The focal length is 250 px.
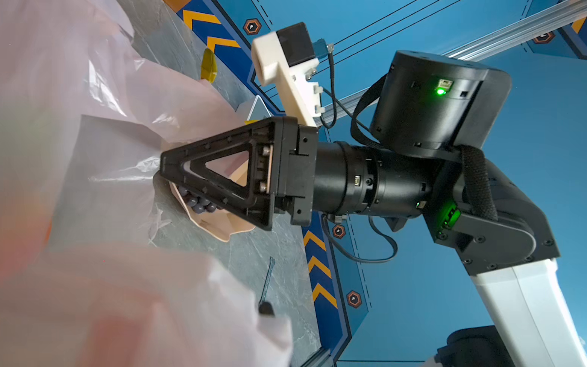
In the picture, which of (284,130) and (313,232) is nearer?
(284,130)

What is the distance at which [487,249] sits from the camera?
205 millimetres

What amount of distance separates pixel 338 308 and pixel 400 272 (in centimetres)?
21.1

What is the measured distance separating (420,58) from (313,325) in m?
0.74

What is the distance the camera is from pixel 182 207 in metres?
0.39

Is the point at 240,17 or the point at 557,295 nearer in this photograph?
the point at 557,295

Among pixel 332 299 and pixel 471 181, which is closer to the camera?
pixel 471 181

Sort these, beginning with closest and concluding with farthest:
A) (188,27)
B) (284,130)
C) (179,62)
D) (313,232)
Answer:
(284,130) → (179,62) → (188,27) → (313,232)

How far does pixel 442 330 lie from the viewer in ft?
2.36

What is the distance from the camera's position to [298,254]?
0.78 meters

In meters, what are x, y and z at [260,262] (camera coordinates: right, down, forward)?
(-0.077, 0.164, 0.568)

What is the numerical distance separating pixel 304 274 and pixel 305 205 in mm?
665

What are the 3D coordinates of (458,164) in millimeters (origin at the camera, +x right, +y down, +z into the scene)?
(114, -13, 194)

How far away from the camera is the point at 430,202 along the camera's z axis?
0.21 meters

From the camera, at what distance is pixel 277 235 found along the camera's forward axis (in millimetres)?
677

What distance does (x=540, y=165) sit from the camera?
72.5cm

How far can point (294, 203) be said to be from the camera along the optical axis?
16.3 centimetres

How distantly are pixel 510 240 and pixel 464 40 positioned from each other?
0.81m

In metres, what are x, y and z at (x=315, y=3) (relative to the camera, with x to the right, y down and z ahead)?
(0.050, -0.403, 0.601)

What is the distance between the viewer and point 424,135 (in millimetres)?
181

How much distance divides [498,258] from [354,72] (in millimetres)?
740

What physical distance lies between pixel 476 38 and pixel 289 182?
36.50 inches

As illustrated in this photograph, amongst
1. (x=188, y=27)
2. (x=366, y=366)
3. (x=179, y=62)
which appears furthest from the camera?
(x=366, y=366)
